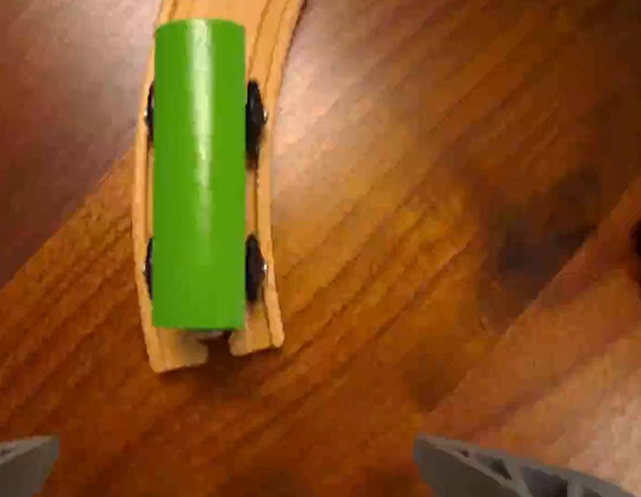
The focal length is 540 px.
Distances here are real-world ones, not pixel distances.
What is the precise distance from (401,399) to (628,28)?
151mm

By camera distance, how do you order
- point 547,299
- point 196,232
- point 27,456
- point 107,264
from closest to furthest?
1. point 27,456
2. point 196,232
3. point 107,264
4. point 547,299

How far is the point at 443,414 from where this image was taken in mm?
171

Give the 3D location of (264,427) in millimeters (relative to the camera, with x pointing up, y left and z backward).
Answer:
(-56, 16, -162)

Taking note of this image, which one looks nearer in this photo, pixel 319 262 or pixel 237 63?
pixel 237 63

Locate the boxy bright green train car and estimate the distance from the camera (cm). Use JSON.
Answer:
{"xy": [198, 173], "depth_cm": 11.8}

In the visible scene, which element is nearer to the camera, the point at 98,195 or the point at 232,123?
the point at 232,123

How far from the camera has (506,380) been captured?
6.86 inches

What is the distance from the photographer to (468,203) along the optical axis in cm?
17.6

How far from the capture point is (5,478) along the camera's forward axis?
8.0 centimetres

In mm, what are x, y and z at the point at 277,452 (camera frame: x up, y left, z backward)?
(-64, 12, -162)

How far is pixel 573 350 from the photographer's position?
0.585ft

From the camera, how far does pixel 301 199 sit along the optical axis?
0.168 m

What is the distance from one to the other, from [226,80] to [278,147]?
0.048 m

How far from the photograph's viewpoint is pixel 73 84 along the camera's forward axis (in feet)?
0.523

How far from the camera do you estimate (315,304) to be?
0.547 ft

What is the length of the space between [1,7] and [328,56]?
0.108 m

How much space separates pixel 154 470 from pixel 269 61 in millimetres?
131
